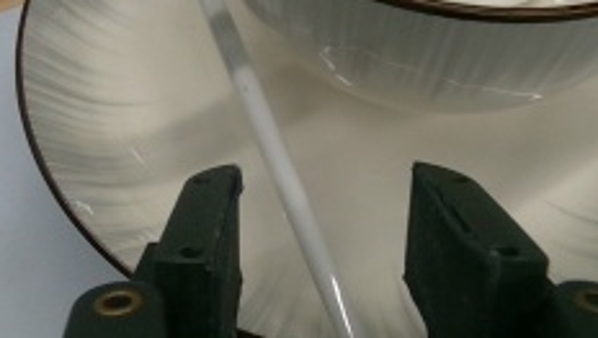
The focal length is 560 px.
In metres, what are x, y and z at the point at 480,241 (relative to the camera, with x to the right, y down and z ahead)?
(0.025, 0.010, 0.077)

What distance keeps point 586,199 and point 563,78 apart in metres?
0.04

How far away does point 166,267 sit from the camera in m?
0.07

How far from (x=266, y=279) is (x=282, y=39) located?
2.14 inches

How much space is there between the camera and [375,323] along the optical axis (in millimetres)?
105

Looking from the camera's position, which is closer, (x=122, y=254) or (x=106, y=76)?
(x=122, y=254)

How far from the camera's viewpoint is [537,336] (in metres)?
0.07

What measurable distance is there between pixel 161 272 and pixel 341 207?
7.9 centimetres

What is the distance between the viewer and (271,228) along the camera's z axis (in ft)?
0.46

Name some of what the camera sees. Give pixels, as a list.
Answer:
- slender white stick [264, 125]

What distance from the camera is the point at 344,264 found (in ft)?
0.45

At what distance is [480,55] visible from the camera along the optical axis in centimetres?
10.1

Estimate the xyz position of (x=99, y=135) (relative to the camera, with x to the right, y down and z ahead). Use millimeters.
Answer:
(-52, -9, 143)

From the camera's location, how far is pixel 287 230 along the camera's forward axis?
0.14 metres

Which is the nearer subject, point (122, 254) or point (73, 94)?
point (122, 254)

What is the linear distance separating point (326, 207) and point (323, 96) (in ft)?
0.11

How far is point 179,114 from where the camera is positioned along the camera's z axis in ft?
0.51
